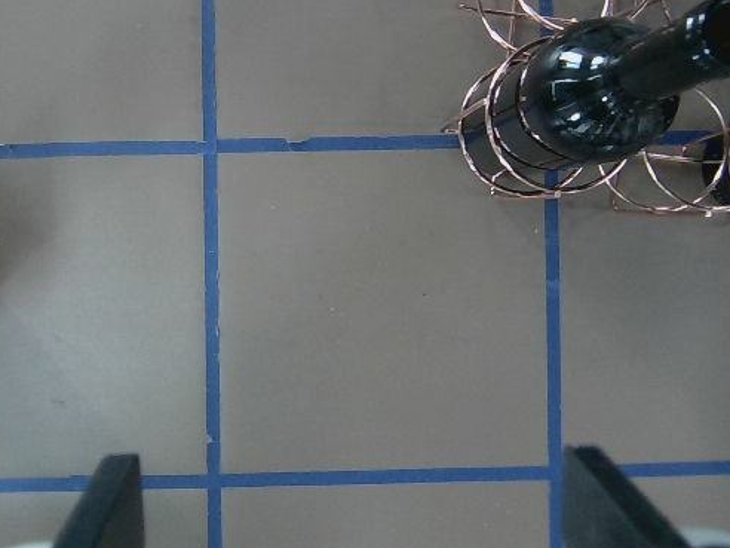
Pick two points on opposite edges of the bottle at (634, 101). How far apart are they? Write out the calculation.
Actual span ≈ 6.4 cm
Opposite edges: (620, 17), (643, 148)
Span in pixels = sqrt((643 - 620)^2 + (148 - 17)^2) = 133 px
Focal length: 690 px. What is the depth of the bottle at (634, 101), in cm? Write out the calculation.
Distance from the camera = focal length * actual span / span in pixels = 690 * 6.4 / 133 = 33.2 cm
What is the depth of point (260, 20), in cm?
49.0
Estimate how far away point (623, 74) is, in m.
0.297
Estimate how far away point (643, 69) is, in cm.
28.0
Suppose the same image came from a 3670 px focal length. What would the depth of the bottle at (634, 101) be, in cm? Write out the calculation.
Distance from the camera = focal length * actual span / span in pixels = 3670 * 6.4 / 133 = 176.6 cm
